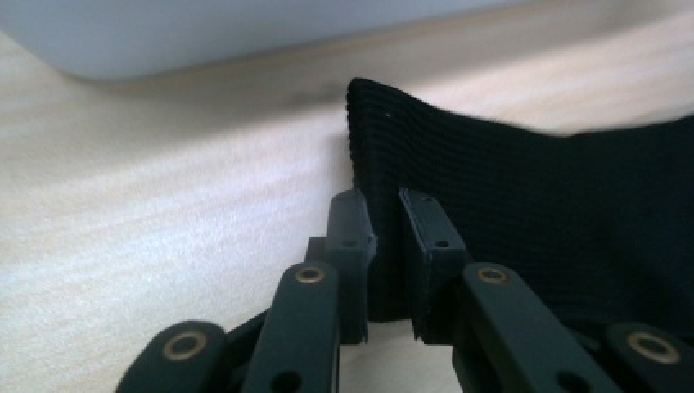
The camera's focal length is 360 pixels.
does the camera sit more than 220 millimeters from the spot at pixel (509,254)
No.
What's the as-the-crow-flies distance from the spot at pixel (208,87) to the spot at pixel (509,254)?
About 123 millimeters.
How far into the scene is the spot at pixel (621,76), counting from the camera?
About 170 millimeters.
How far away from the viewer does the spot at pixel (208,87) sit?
About 130 millimeters.
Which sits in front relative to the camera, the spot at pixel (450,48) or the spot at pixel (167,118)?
The spot at pixel (167,118).
